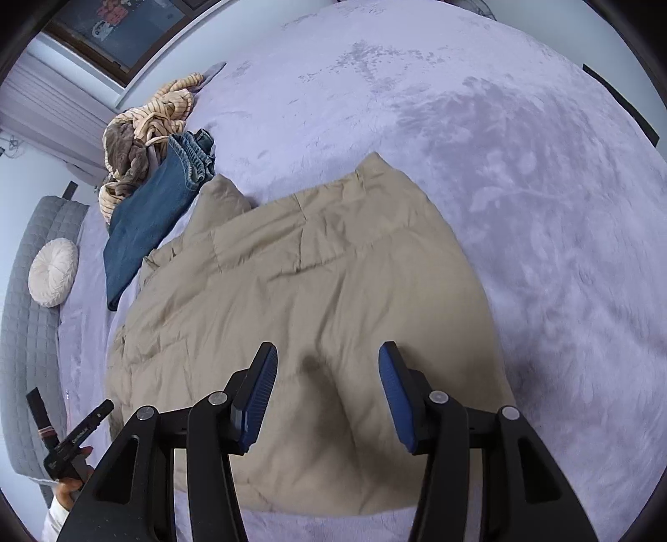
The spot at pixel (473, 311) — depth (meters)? 0.120 meters
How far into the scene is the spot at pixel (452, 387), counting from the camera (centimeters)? 11.1 centimeters
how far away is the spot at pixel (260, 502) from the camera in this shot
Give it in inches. 5.1 inches
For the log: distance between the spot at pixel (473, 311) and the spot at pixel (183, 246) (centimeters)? 26.8 centimeters
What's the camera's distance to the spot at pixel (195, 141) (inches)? 16.8 inches
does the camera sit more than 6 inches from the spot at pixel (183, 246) Yes
